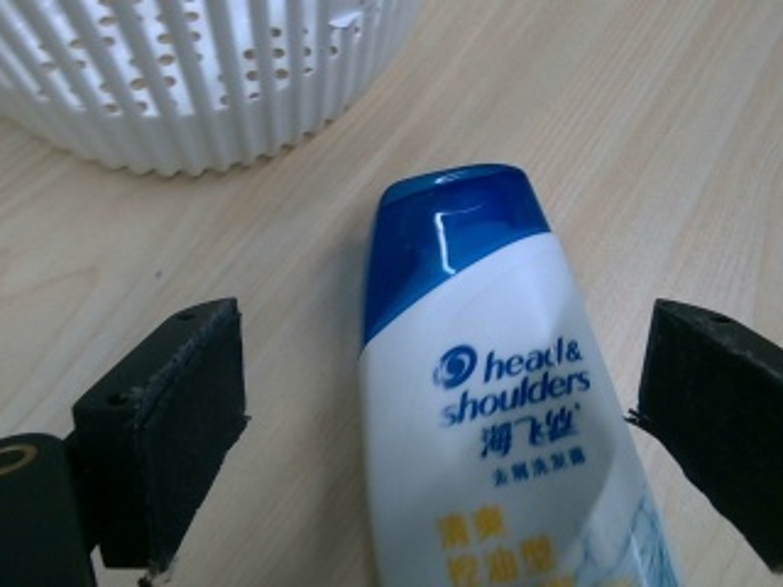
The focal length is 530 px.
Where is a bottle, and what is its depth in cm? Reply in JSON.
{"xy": [510, 497], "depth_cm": 10.1}
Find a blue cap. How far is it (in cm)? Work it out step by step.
Position in the image: (456, 214)
Endpoints: (367, 272), (525, 175)
Apparent span = sqrt((525 - 367)**2 + (272 - 175)**2) = 185 px
Actual span ~ 4.6 cm
Depth = focal length * actual span / apparent span = 530 * 4.6 / 185 = 13.2 cm
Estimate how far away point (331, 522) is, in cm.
12.8
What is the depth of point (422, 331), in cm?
11.3
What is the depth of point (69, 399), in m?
0.130
